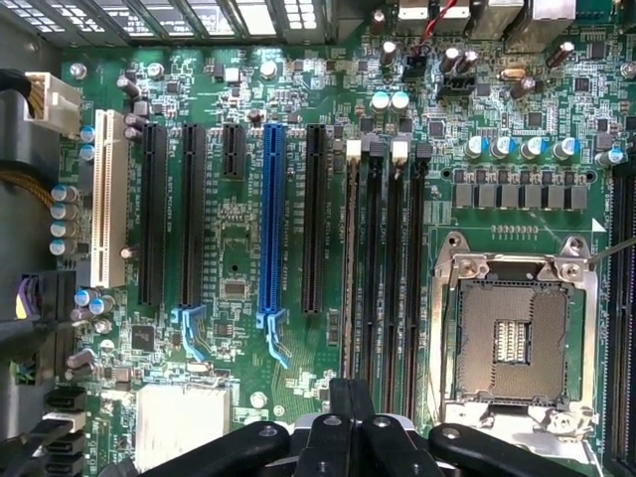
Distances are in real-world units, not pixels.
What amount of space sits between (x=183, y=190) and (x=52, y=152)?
77mm

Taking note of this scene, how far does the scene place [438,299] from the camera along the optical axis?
188mm

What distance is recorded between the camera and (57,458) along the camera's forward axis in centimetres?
19.6

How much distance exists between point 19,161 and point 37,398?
0.12 metres

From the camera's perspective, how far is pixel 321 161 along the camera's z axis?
185 mm

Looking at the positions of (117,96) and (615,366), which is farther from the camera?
(117,96)

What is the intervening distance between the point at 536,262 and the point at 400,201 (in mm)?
70

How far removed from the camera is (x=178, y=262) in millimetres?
195

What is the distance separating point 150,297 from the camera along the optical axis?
7.48 inches

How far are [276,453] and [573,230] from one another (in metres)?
0.17

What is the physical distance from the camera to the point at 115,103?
7.91 inches

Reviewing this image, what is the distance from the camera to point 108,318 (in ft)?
0.66

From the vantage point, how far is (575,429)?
18.0 cm

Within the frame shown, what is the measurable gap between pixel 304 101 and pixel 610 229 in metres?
0.16

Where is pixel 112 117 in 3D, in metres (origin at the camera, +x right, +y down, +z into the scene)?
(-0.098, -0.060, 0.186)

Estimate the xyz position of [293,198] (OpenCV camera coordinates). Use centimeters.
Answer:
(-1.2, -2.2, 19.5)

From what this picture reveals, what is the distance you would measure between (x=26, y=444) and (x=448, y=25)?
278mm

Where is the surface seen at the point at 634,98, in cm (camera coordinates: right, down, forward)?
(14.9, -6.8, 18.2)

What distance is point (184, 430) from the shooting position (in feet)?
0.63
